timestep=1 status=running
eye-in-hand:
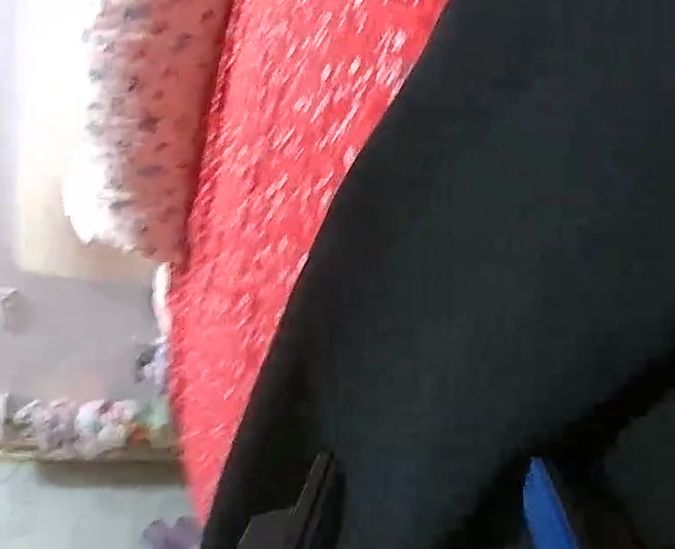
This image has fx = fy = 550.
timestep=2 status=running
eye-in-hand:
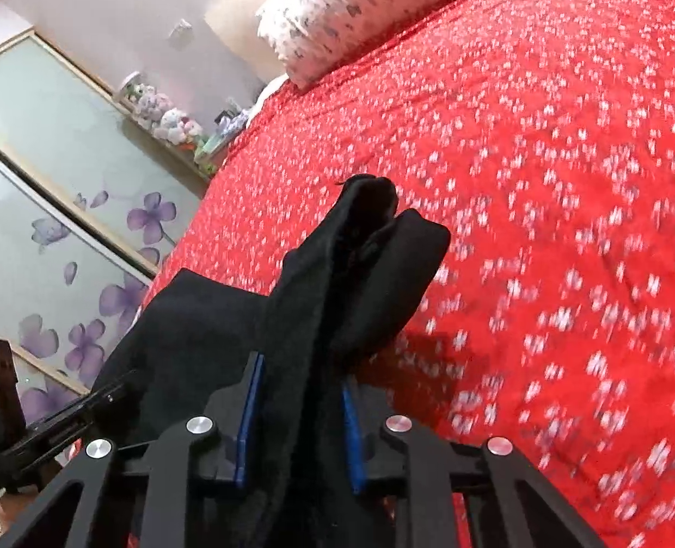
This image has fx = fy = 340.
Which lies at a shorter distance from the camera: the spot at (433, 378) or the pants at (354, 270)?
the pants at (354, 270)
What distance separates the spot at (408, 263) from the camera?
approx. 14.0 cm
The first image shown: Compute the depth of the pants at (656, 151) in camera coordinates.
approx. 8.9 cm
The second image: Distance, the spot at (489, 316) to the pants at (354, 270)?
approx. 9.1 cm
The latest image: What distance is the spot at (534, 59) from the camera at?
approx. 28.0 cm
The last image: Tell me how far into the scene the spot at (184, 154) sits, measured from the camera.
approx. 179.6 cm
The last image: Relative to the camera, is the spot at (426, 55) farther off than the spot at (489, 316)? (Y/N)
Y
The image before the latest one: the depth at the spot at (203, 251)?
approx. 87.8 cm
